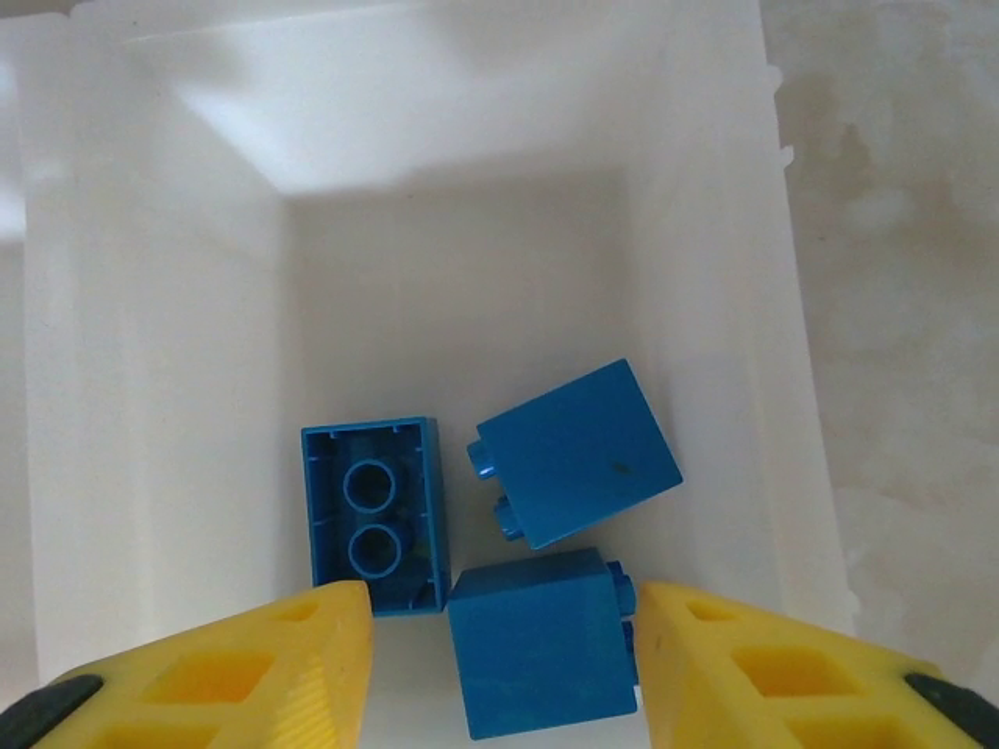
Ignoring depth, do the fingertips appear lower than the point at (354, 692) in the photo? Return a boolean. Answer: False
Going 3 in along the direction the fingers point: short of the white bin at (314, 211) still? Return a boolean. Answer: True
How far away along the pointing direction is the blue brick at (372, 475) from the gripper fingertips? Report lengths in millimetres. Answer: 62
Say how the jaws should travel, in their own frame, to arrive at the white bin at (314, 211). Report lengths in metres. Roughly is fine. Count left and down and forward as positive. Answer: 0.05, -0.04, 0.11
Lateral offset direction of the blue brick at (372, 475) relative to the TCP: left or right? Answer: left
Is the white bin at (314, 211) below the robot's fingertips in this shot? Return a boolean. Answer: False
